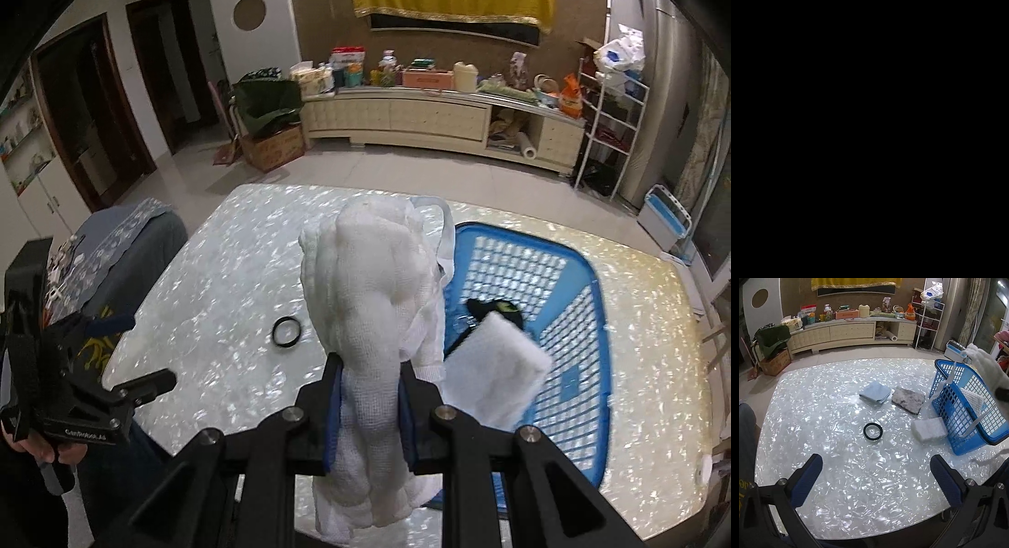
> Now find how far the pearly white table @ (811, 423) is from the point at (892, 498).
267 mm
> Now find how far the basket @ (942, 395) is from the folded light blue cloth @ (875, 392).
192 mm
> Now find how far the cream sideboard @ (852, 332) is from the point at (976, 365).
1534 mm
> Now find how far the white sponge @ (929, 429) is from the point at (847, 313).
1458 mm
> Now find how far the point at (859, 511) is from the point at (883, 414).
243 mm
